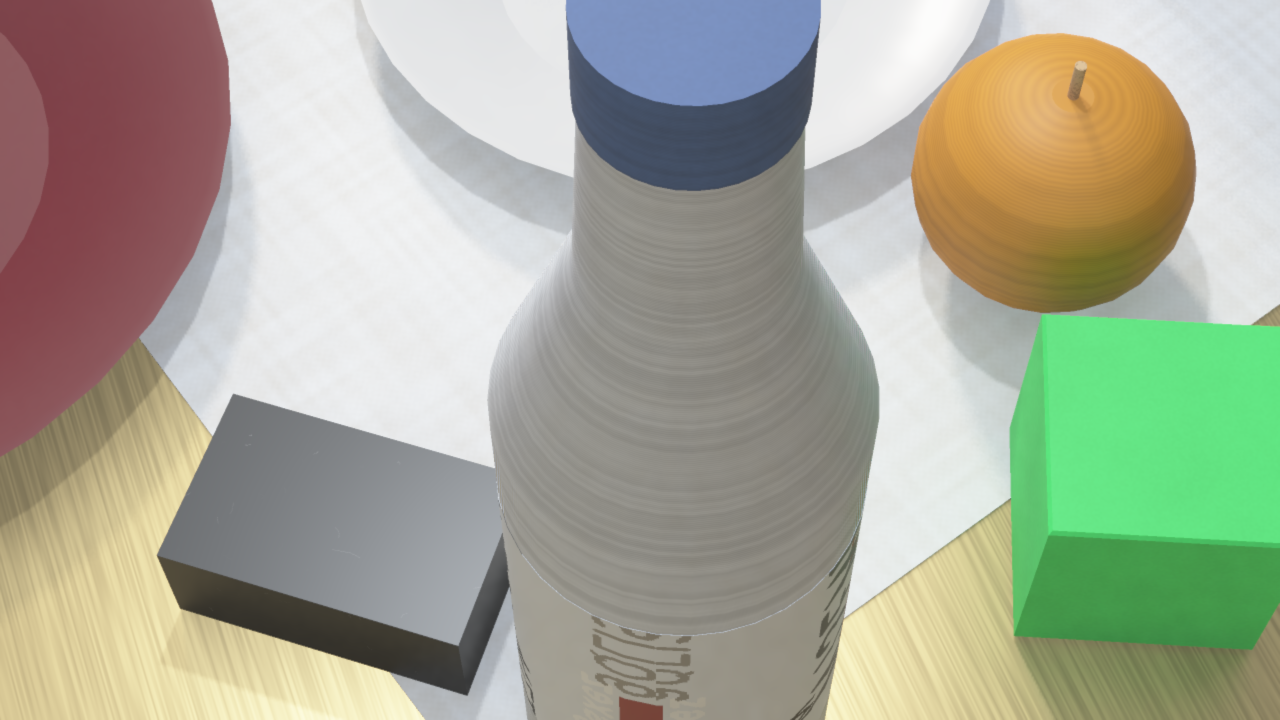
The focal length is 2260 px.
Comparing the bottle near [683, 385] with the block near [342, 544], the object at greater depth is the block.
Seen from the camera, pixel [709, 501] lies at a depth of 0.32 meters.
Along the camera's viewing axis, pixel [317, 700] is 0.47 meters out.
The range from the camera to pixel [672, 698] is 0.37 meters.
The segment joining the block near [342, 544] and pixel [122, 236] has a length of 0.10 meters.
